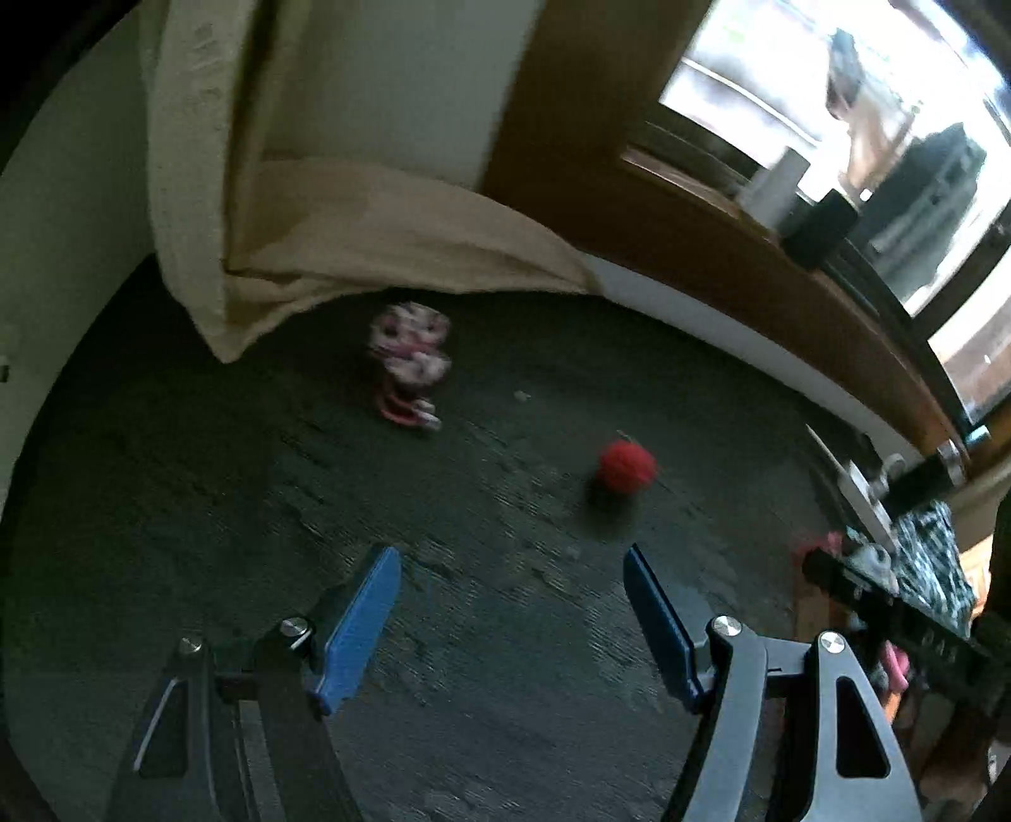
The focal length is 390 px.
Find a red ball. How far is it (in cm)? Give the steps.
Location: (626, 463)
Edge pixels: (610, 490), (642, 447)
Apparent size = √((642 - 610)² + (490 - 447)²) = 54 px
Real size ≈ 3.9 cm
Depth = focal length × real size / apparent size = 390 × 3.9 / 54 = 28.2 cm
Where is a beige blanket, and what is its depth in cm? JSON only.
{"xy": [258, 238], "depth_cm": 23.5}
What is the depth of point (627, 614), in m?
0.25
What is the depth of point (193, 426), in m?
0.21
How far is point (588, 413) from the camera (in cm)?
32.2
